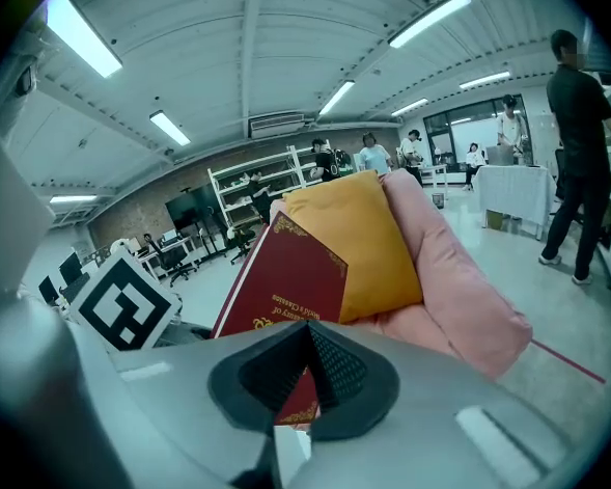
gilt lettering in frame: Yes.
